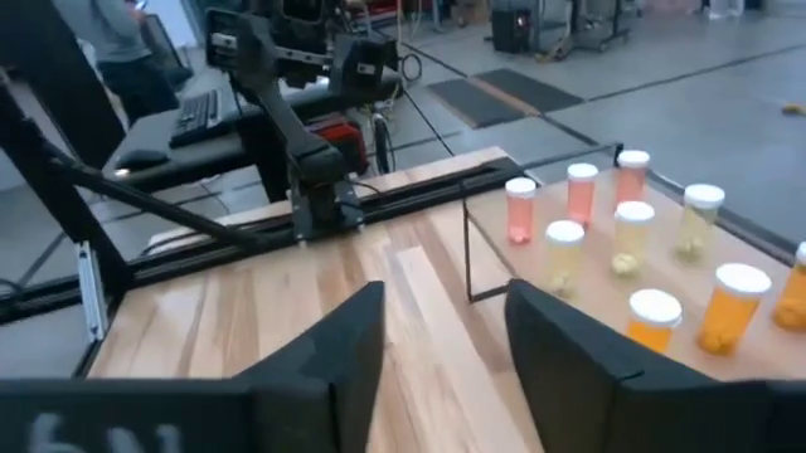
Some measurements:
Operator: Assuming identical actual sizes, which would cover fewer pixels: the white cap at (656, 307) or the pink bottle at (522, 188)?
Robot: the pink bottle
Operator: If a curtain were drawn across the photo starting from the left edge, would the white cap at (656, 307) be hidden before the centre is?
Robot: no
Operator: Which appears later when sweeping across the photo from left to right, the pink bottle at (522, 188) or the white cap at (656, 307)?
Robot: the white cap
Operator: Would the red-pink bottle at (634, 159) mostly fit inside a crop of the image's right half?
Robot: yes
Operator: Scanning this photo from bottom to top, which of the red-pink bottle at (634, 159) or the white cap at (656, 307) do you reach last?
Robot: the red-pink bottle
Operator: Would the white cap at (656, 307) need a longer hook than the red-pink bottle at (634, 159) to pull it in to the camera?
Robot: no
